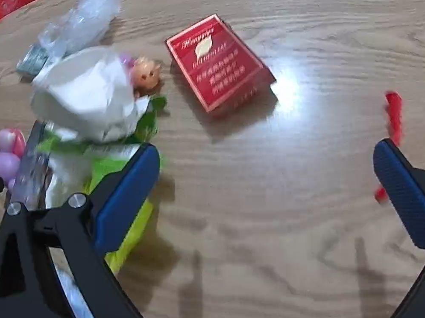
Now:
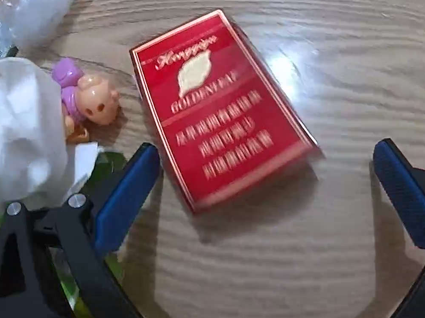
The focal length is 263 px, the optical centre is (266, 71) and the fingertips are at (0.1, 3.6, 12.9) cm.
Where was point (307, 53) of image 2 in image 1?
[283, 35]
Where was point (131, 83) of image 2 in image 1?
[165, 64]
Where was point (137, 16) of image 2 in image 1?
[163, 27]
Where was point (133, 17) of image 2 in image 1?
[161, 28]
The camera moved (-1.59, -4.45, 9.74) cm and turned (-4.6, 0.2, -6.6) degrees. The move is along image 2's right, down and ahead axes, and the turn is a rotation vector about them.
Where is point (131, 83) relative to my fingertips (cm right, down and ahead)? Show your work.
Match in image 1: (165, 64)
Lens distortion: large, but it has little effect on this depth
With the camera's turn undone = (165, 64) rotated by (4.6, -0.2, 6.6) degrees = (166, 31)
Disparity in y = 31 - 83 = -52 px
Pixels from centre = 31 - 71 = -40 px
Depth = (focal length × move down - pixels from centre × move ahead) / disparity = (263 × (-4.45) - (-40) × 9.74) / (-52) = (-1170.35 - (-389.6)) / (-52) = -780.75 / (-52) = 15.0 cm
Right of the camera ≈ -8.5 cm
Down from the camera ≈ 0.8 cm
Offset = (right, down, depth) - fingertips = (-8.5, 0.8, 15.0) - (0.1, 3.6, 12.9) = (-8.6, -2.8, 2.1) cm
Between the fingers? no
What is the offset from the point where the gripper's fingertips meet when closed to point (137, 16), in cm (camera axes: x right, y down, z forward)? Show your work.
Match in image 1: (163, 27)
Lens distortion: too large to triangulate
Depth ≈ 17.1 cm
Right of the camera ≈ -9.3 cm
Down from the camera ≈ -4.0 cm
Offset = (right, down, depth) - fingertips = (-9.3, -4.0, 17.1) - (0.1, 3.6, 12.9) = (-9.4, -7.6, 4.2) cm
Between the fingers? no
